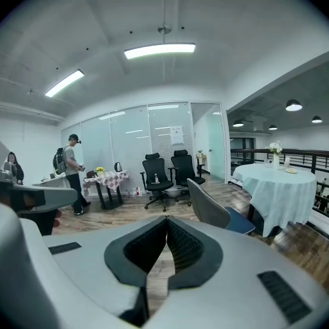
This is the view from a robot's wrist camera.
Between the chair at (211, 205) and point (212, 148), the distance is 3.09 m.
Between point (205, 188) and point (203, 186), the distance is 0.15 m.
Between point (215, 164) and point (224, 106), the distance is 1.82 m.
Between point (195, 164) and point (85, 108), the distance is 3.74 m.
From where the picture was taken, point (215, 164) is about 3.01 m away.
